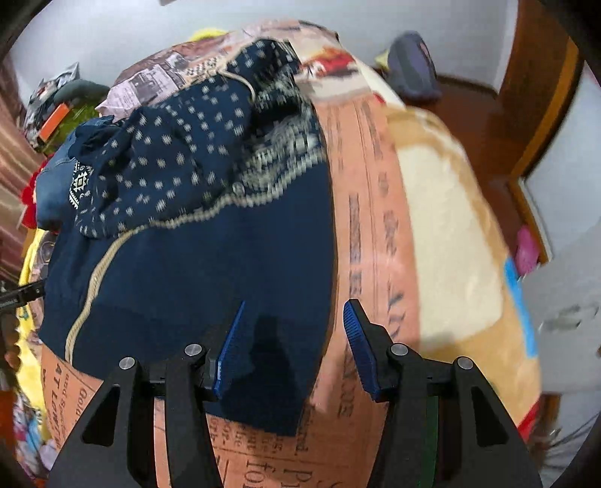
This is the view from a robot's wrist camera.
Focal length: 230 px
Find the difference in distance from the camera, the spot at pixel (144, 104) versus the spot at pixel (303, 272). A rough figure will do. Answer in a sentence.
Measured from the camera, the spot at pixel (144, 104) sits behind the spot at pixel (303, 272) by 11 in.
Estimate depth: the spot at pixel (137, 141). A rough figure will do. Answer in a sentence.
From where the picture was taken, the spot at pixel (137, 141) is about 8 in away.
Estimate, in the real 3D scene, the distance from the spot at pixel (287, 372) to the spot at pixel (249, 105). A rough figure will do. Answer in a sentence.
Measured point to point, the spot at pixel (287, 372) and the spot at pixel (249, 105) are 11 in apart.
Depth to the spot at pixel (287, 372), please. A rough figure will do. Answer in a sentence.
The spot at pixel (287, 372) lies at roughly 5 in from the camera.
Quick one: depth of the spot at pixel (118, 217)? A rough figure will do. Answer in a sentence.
In camera coordinates, the spot at pixel (118, 217) has a depth of 8 in.
